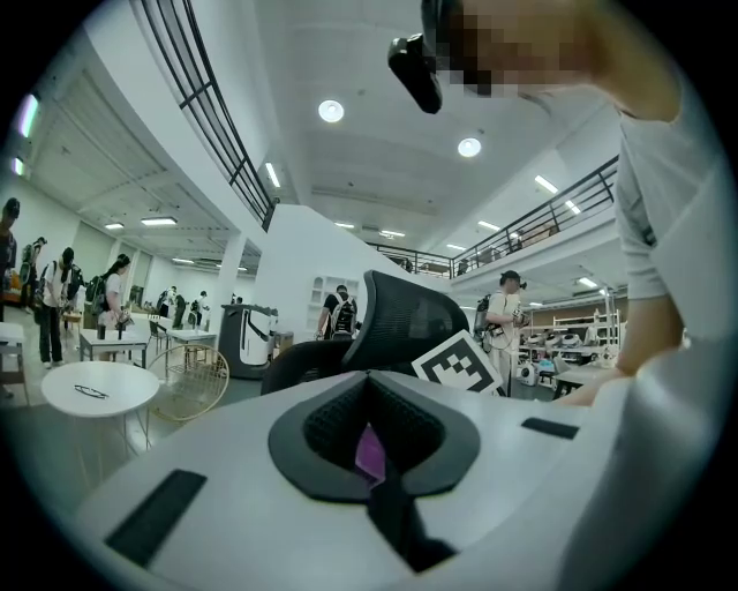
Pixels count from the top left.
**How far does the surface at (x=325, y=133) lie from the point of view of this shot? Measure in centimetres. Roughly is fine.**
330 centimetres

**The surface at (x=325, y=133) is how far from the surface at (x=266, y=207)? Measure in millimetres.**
2309 millimetres

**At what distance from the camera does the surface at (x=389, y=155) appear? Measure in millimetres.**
3826 millimetres

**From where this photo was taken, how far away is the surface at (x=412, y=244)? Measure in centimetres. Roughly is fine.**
721 centimetres

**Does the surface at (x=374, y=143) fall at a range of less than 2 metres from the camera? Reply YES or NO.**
NO

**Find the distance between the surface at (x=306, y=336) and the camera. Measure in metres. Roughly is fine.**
2.95 metres

